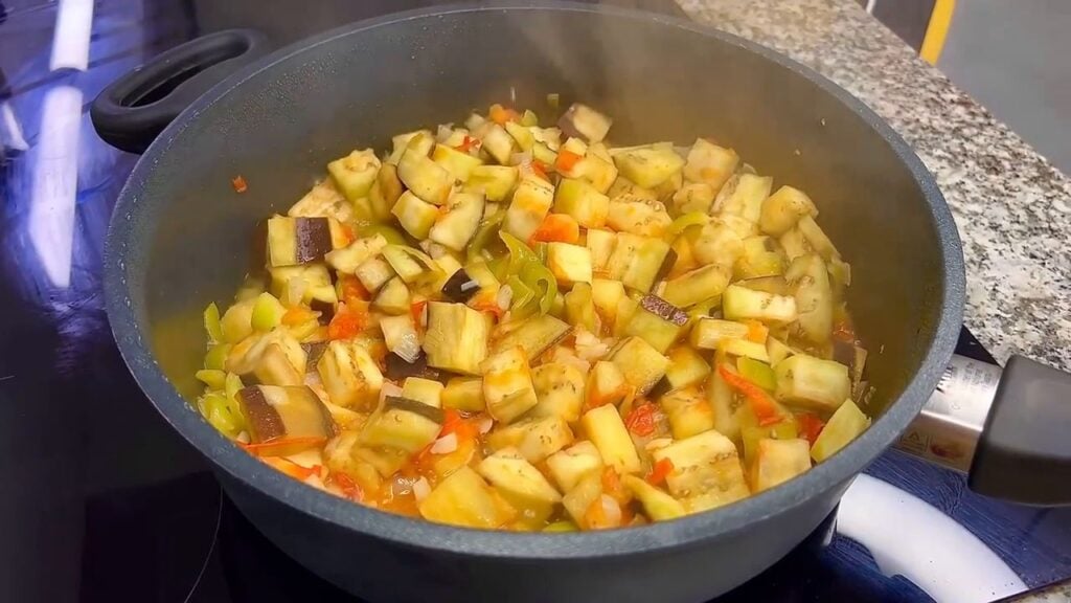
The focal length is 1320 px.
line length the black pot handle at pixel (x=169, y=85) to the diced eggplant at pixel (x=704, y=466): 25.6 centimeters
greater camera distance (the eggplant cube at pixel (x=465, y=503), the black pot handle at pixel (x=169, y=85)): the black pot handle
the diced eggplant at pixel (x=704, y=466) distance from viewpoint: 40.3 centimeters
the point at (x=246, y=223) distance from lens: 49.7 centimeters
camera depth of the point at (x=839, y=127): 46.5 centimeters
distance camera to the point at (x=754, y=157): 52.2 centimeters
